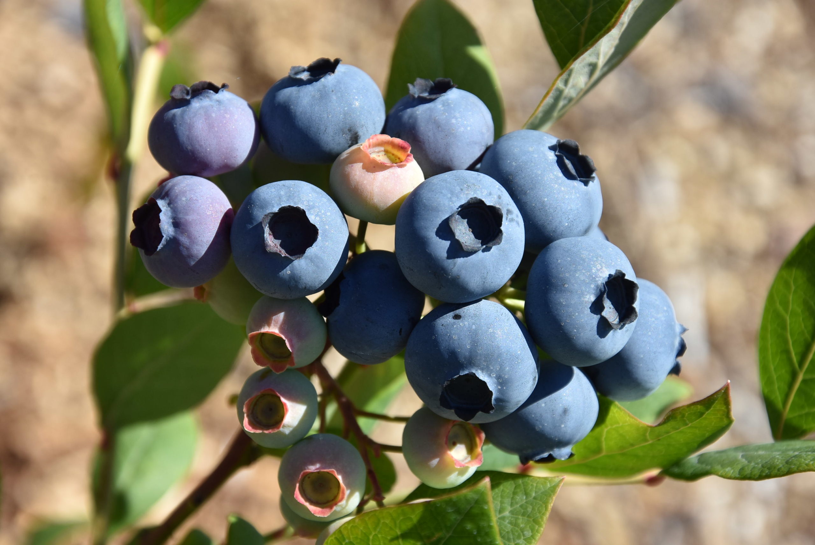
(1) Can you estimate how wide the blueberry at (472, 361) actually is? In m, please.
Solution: 0.015 m
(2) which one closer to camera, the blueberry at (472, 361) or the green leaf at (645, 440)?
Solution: the blueberry
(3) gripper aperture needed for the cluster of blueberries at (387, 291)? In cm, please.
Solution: 6.5 cm
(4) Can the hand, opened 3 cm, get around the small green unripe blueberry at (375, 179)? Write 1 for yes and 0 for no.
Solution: 1
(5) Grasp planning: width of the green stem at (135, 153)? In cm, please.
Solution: 0.3 cm
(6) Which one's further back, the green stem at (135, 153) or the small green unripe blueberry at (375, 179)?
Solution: the green stem
